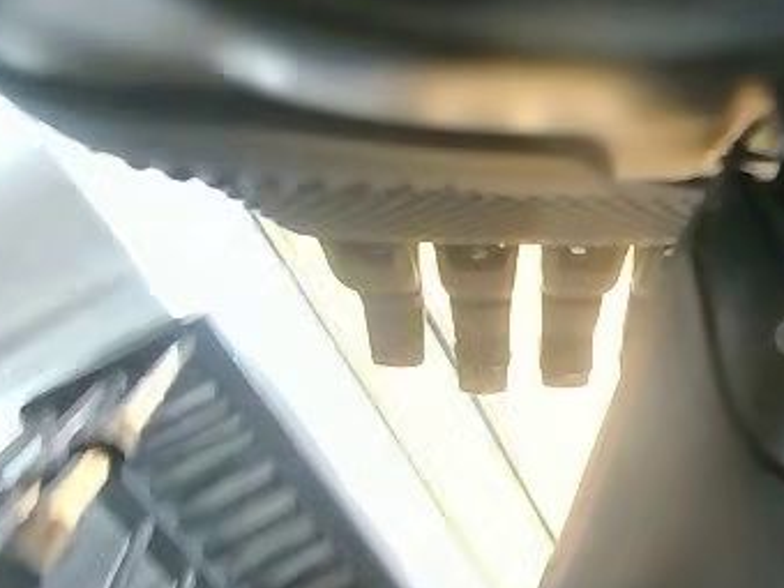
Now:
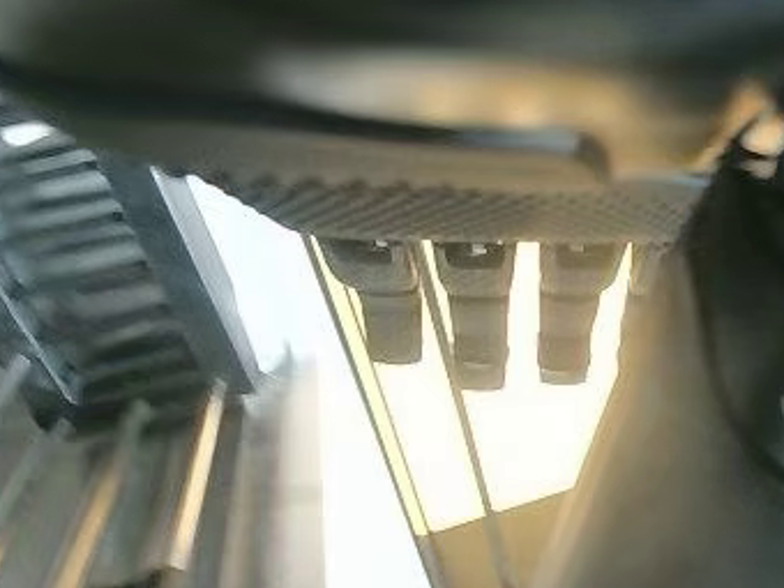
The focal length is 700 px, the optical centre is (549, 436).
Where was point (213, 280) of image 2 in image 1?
[389, 559]
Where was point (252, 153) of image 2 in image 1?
on the gripper
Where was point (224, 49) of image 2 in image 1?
on the gripper
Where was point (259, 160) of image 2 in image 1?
on the gripper
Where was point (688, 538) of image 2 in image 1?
on the gripper
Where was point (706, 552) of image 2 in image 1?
on the gripper
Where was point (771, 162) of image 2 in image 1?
on the gripper
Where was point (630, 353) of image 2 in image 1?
on the gripper
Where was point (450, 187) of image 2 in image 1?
on the gripper
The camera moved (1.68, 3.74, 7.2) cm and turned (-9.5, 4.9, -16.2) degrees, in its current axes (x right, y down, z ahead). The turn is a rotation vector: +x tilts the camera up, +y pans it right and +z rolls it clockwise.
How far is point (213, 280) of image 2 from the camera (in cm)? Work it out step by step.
Match in image 1: (389, 559)
Lens distortion: small
Without the rotation = (389, 559) rotated by (9.5, -4.9, 16.2) degrees = (315, 386)
Shift in y = 386 - 280 = 106 px
Pixels from centre = 386 - 436 = -50 px
Depth = (focal length * move down - pixels from centre * move ahead) / shift = (700 * 3.74 - (-50) * 7.2) / 106 = (2618 - (-360)) / 106 = 2978 / 106 = 28.1 cm
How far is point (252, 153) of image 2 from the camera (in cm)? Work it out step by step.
Match in image 1: it moves with the camera, so can't triangulate
Depth: about 6.0 cm
